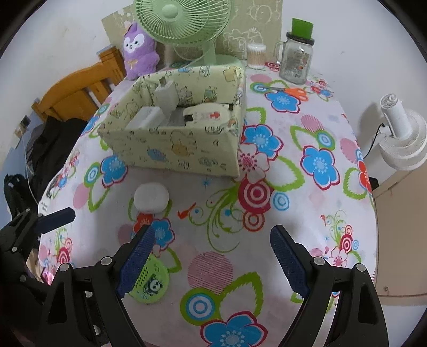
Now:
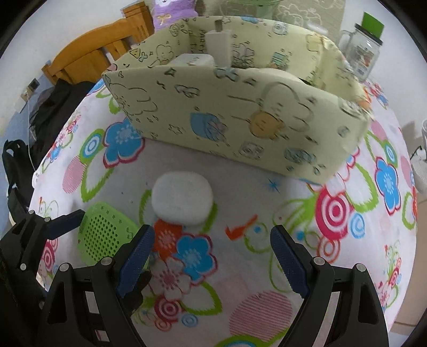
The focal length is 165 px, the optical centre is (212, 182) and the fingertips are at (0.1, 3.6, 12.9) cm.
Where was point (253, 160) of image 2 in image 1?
[187, 169]
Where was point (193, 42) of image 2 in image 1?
[151, 92]
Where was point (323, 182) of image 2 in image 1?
[242, 175]
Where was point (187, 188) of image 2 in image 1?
[153, 192]
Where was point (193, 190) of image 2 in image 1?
[156, 193]
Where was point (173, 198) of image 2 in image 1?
[146, 199]
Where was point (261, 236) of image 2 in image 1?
[200, 215]
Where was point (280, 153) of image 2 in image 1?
[197, 162]
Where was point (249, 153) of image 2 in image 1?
[183, 165]
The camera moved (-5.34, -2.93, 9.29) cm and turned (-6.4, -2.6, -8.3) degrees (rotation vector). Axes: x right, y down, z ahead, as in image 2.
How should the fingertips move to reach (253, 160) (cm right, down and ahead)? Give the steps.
Match in image 1: (187, 169)
Lens distortion: small
With the camera's turn undone = (187, 169) rotated by (6.4, 2.6, 8.3) degrees = (198, 147)
Disparity in x = 198 - 253 = -55 px
Pixels from centre = 198 - 212 = -14 px
Depth = (focal length · move right - pixels from centre · move ahead) / disparity = (165 · (-5.34) - (-14) · 9.29) / (-55) = (-881.1 - (-130.06)) / (-55) = -751.04 / (-55) = 13.7 cm
Right of the camera = (x - centre x) · depth / focal length = (253 - 212) · 13.7 / 165 = 3.4 cm
Down from the camera = (y - centre y) · depth / focal length = (160 - 182) · 13.7 / 165 = -1.8 cm
From the fingertips = (right, down, depth) - fingertips = (3.4, -1.8, 13.7) - (0.1, 3.6, 12.9) = (3.3, -5.4, 0.8) cm
Between the fingers? no
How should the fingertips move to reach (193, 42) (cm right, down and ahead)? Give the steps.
Match in image 1: (151, 92)
Lens distortion: too large to triangulate
Depth ≈ 16.5 cm
Right of the camera ≈ -2.6 cm
Down from the camera ≈ -19.5 cm
From the fingertips = (right, down, depth) - fingertips = (-2.6, -19.5, 16.5) - (0.1, 3.6, 12.9) = (-2.7, -23.1, 3.6) cm
Between the fingers? no
